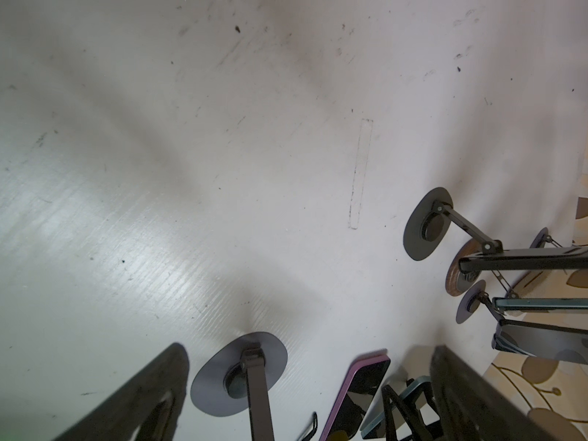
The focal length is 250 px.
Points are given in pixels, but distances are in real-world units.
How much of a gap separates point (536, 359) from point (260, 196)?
91.7 cm

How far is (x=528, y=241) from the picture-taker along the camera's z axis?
0.46m

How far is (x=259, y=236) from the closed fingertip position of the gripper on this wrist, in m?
0.10

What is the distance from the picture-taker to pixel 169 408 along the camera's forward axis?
8.7 centimetres

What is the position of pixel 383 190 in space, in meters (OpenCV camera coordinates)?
(0.084, -0.027, 0.224)

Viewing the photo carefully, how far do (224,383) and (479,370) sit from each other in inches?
27.94

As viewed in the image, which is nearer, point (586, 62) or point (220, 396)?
point (220, 396)

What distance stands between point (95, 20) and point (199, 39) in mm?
41

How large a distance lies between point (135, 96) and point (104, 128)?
0.02m

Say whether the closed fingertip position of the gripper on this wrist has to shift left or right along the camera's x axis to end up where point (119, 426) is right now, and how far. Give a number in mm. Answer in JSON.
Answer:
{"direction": "left", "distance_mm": 50}

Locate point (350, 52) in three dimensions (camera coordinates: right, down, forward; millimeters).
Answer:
(39, -107, 165)

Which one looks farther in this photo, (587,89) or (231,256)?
(587,89)

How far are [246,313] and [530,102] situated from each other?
408 mm

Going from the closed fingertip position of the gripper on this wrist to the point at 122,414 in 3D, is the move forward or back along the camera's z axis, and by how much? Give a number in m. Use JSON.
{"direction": "back", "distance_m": 0.029}

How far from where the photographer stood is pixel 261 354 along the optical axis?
0.22 m

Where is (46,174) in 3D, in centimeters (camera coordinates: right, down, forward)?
(-11.3, -2.0, 12.1)

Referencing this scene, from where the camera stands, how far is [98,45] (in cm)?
11.3

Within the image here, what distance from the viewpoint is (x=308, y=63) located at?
6.10 inches

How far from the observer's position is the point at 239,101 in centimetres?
14.5

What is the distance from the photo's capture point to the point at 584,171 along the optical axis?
1.620 ft

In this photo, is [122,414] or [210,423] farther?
[210,423]

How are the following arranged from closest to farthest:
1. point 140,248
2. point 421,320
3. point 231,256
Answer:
point 140,248 → point 231,256 → point 421,320

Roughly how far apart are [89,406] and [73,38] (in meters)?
0.20

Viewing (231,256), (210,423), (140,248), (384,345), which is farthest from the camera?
(384,345)

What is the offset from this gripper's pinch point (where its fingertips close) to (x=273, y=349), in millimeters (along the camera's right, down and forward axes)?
(-24, 62, 135)

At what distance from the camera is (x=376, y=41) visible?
170 millimetres

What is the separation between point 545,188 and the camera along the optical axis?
411 millimetres
